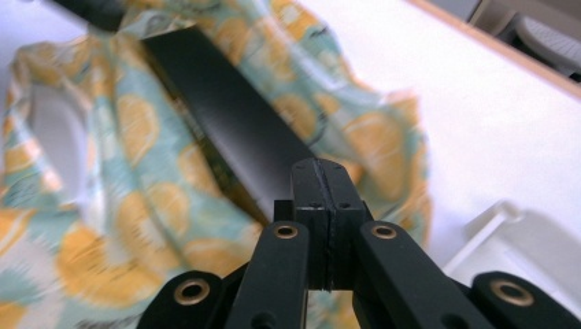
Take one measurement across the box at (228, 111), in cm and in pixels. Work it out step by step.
Actual span ≈ 4.9 cm
Edges: (198, 139), (253, 89)
Span in pixels = √((253 − 198)² + (139 − 89)²) = 74 px
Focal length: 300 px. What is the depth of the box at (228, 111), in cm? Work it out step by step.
Distance = focal length × actual span ÷ span in pixels = 300 × 4.9 ÷ 74 = 19.9 cm
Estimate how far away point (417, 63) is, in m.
0.337
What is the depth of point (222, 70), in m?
0.210
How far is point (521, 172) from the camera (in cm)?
25.8
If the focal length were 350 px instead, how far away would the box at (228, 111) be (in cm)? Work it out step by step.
Distance = focal length × actual span ÷ span in pixels = 350 × 4.9 ÷ 74 = 23.2 cm
